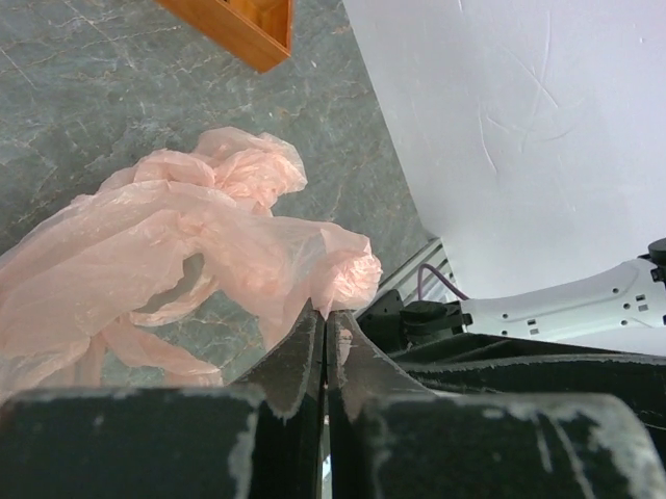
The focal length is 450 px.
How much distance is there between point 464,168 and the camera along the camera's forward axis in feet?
2.486

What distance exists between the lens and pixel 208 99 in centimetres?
47.1

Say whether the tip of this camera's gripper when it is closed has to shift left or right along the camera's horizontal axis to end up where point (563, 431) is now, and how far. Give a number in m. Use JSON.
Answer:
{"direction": "right", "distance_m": 0.019}

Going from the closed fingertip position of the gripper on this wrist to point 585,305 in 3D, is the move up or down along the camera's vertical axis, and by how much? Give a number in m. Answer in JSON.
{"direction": "down", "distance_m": 0.037}

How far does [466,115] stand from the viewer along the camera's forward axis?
2.386 feet

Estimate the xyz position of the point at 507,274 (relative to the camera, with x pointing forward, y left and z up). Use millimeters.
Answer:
(780, -302, -44)

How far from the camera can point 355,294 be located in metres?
0.142

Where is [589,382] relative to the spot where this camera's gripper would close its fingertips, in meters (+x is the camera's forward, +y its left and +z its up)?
(0.009, -0.093, -0.028)

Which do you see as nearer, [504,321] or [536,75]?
[504,321]

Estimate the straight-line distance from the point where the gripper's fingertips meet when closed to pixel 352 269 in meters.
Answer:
0.016

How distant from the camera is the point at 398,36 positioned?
742 millimetres

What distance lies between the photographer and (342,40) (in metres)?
0.709

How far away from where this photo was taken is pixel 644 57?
0.583m

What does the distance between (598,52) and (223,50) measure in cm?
49.7

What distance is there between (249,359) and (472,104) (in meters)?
0.532

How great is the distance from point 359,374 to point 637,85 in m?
0.695

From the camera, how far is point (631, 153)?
0.625 metres

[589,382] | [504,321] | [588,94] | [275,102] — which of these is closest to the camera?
[589,382]

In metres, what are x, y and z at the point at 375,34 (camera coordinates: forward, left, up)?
(0.762, -0.071, 0.365)

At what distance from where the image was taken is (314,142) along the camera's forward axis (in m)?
0.599

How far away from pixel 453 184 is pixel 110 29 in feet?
1.839

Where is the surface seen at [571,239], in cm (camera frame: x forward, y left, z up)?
(70.4, -37.5, 1.5)

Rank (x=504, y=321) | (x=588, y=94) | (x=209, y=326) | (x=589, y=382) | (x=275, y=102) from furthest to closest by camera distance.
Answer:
(x=588, y=94) → (x=275, y=102) → (x=504, y=321) → (x=209, y=326) → (x=589, y=382)

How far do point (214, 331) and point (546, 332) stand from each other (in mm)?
337

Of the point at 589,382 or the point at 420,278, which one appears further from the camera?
the point at 420,278

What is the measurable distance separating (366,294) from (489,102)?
2.136ft

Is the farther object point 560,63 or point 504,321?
point 560,63
